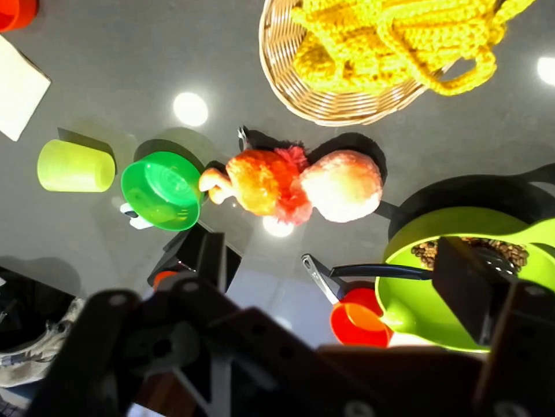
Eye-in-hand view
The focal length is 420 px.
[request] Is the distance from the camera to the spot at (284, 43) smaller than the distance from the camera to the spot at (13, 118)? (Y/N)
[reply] Y
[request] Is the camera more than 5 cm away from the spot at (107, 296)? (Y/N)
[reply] Y
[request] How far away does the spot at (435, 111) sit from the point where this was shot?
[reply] about 44.1 cm
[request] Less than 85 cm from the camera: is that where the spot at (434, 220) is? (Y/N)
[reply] Y
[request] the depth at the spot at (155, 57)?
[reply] about 49.0 cm
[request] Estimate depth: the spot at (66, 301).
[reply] about 108.4 cm
